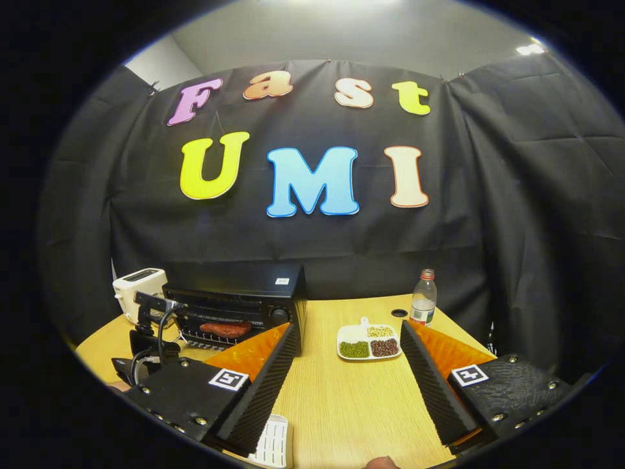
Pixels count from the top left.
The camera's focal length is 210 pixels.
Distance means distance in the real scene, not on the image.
| point x=331, y=183 ↔ point x=221, y=199 distance | 17 inches |
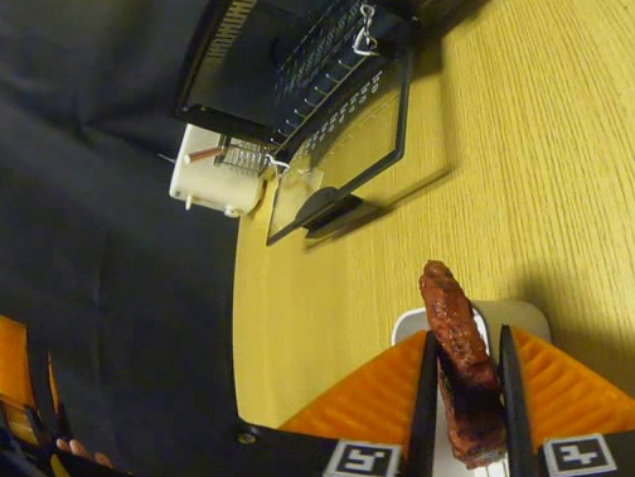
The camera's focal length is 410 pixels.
| point x=387, y=359 ↔ point x=328, y=188 distance | 9 inches |
